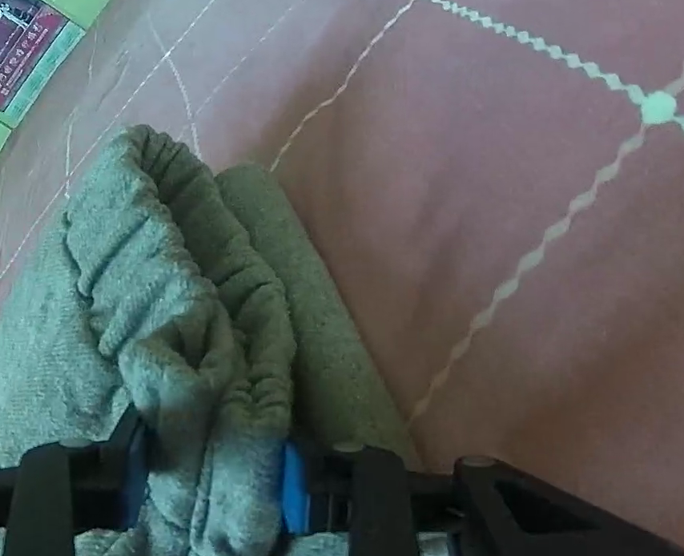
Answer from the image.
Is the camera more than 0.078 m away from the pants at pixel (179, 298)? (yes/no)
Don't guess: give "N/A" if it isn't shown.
Yes
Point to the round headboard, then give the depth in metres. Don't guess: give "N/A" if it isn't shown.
N/A
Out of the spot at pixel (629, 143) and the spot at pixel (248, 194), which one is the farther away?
The spot at pixel (248, 194), by depth.
